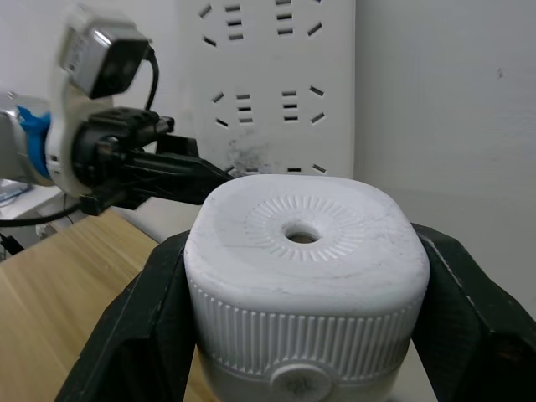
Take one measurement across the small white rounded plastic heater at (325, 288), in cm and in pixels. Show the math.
Actual span ≈ 4.9 cm
Edges: (190, 288), (425, 288)
Span in pixels = 425 - 190 = 235 px
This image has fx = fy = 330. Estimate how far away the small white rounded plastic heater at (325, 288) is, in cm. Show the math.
Depth = focal length × actual span / span in pixels = 330 × 4.9 / 235 = 6.9 cm
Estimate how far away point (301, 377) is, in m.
0.066
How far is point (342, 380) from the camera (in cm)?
6.7
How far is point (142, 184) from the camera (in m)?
0.187
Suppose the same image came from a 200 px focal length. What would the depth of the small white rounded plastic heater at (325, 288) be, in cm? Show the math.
Depth = focal length × actual span / span in pixels = 200 × 4.9 / 235 = 4.2 cm
